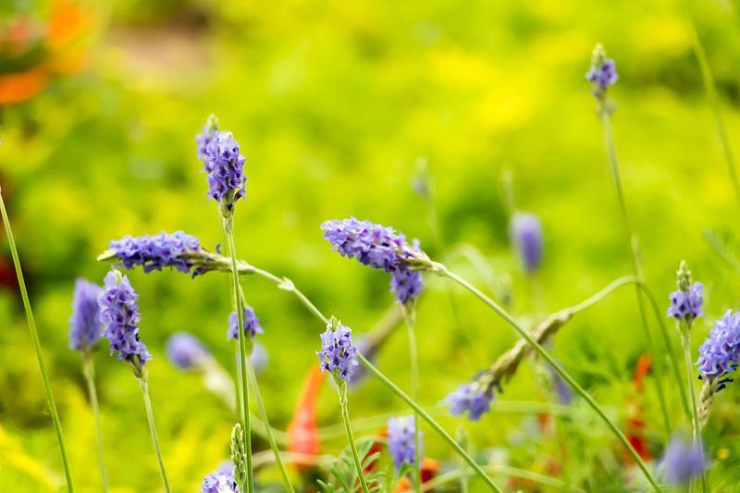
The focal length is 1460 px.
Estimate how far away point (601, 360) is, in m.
0.729
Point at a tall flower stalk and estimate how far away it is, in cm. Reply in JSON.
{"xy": [606, 108], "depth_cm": 65.1}
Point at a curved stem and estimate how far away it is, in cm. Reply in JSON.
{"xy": [555, 368], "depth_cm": 54.8}
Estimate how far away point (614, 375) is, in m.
0.727
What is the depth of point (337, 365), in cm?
52.3
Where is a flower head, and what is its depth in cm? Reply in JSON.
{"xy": [122, 320], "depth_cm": 54.7}
